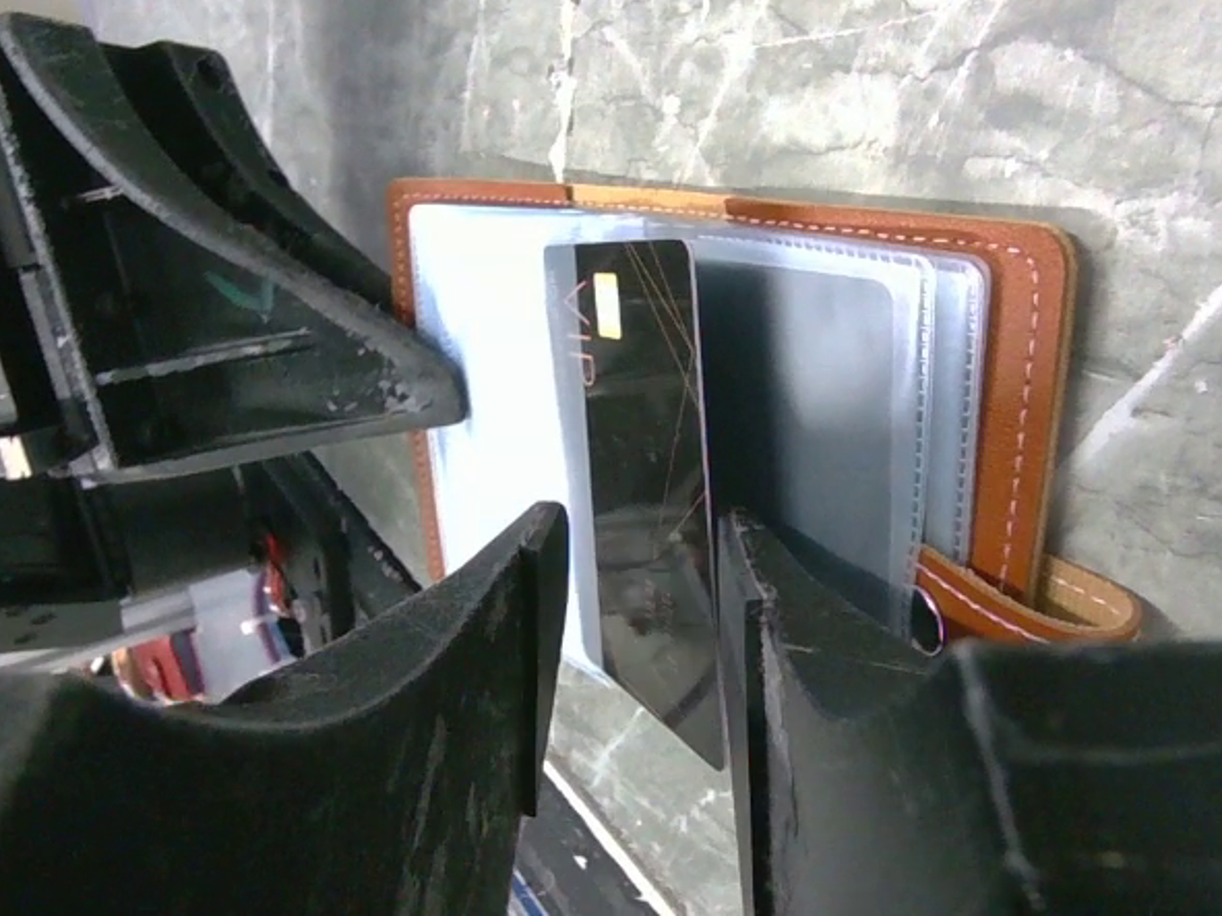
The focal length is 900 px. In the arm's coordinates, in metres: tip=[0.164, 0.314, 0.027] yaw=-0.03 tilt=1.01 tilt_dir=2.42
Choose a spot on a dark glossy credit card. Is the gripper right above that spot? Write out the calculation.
Dark glossy credit card: pixel (633, 400)
Spot straight below the gripper: (668, 520)
Gap right in the image ≈ -0.007 m
Gap up in the image ≈ 0.020 m
Image right, in the arm's axes = (cos(yaw), sin(yaw)) = (cos(-0.03), sin(-0.03)) = (1.000, -0.030)
Image up, in the arm's axes = (-sin(yaw), cos(yaw)) = (0.030, 1.000)
Move = gap right × image right + gap up × image up = -0.007 × (1.000, -0.030) + 0.020 × (0.030, 1.000) = (-0.006, 0.020) m
New position = tip + move = (0.164, 0.314) + (-0.006, 0.020) = (0.158, 0.334) m
Distance to move = √((-0.006)² + 0.020²) = 0.021 m
Lined up (within 0.02 m)? 0.021 ≥ 0.02, so no
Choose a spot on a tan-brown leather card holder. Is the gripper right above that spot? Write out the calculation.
Tan-brown leather card holder: pixel (1020, 338)
Spot straight below the gripper: (668, 520)
Gap right in the image ≈ 0.054 m
Gap up in the image ≈ 0.039 m
Image right, in the arm's axes = (cos(yaw), sin(yaw)) = (cos(-0.03), sin(-0.03)) = (1.000, -0.030)
Image up, in the arm's axes = (-sin(yaw), cos(yaw)) = (0.030, 1.000)
Move = gap right × image right + gap up × image up = 0.054 × (1.000, -0.030) + 0.039 × (0.030, 1.000) = (0.055, 0.037) m
New position = tip + move = (0.164, 0.314) + (0.055, 0.037) = (0.219, 0.351) m
Distance to move = √(0.055² + 0.037²) = 0.066 m
Lined up (within 0.02 m)? 0.066 ≥ 0.02, so no
